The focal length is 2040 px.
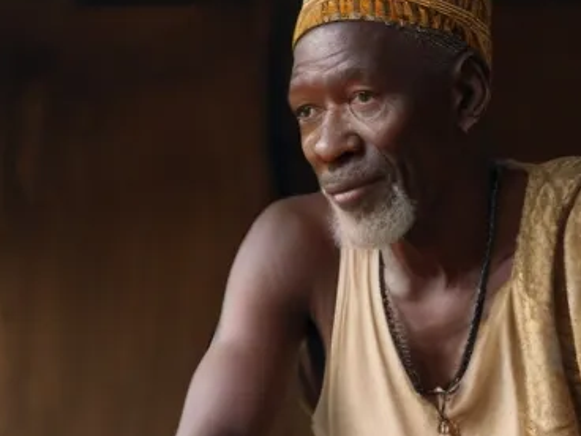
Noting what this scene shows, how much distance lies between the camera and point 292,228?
3.69 meters

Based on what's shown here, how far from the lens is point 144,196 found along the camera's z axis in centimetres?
600

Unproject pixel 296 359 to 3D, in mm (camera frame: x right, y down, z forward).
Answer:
(10, 254, 3667)

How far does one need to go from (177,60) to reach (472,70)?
8.30 ft

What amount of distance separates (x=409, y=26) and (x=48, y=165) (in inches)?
106

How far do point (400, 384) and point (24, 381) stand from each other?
8.69ft

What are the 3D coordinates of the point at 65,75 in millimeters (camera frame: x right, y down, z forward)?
(-669, -425, 6066)

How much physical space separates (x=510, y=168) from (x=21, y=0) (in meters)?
2.75

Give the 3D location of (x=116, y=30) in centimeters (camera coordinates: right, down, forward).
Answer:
(-52, -56, 606)

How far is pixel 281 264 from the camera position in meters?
3.65

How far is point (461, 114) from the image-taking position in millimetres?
3607

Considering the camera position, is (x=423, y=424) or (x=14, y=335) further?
(x=14, y=335)

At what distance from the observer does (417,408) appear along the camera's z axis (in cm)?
353

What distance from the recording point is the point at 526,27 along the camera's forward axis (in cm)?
598

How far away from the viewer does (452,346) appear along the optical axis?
11.8 feet

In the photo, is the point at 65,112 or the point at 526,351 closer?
the point at 526,351

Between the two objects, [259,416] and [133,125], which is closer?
[259,416]

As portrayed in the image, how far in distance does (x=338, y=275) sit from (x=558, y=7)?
250 cm

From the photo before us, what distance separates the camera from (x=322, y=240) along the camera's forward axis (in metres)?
3.69

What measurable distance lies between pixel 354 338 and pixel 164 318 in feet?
7.89

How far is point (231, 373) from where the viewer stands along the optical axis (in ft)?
11.5
